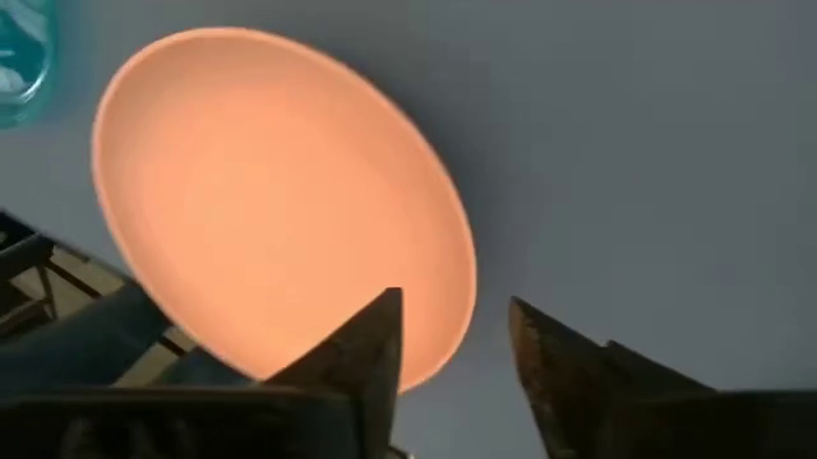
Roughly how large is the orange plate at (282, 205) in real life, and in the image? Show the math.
Physical span ≈ 18.6 cm
Edge pixels: (130, 59), (439, 367)
Span in pixels = √((439 − 130)² + (367 − 59)²) = 436 px
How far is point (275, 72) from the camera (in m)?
0.165
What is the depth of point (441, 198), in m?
0.169
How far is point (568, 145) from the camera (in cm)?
15.7
